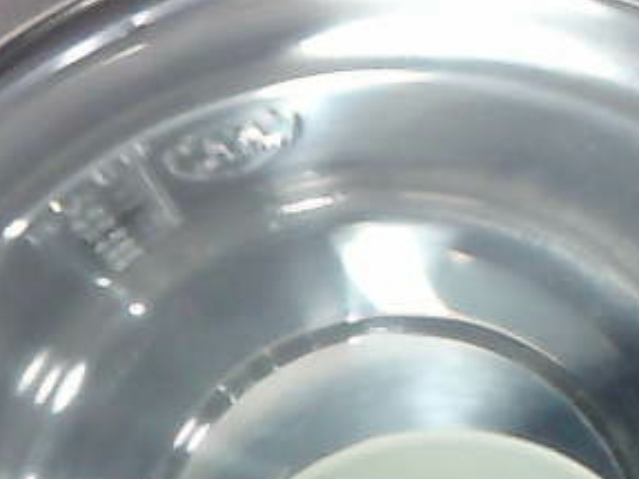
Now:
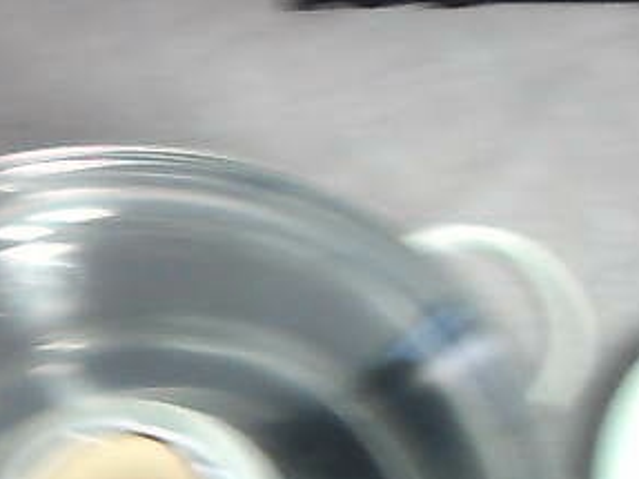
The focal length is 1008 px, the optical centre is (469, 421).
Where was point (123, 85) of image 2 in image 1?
out of view
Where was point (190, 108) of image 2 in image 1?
out of view
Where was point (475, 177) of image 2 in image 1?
out of view
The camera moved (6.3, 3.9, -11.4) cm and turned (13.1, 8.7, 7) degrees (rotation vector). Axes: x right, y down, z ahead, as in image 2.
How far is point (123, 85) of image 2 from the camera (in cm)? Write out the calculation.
Match in image 1: out of view, so can't triangulate
Depth by eye ≈ 46.3 cm
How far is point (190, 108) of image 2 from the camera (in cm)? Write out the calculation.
Match in image 1: out of view, so can't triangulate
Depth by eye ≈ 46.8 cm
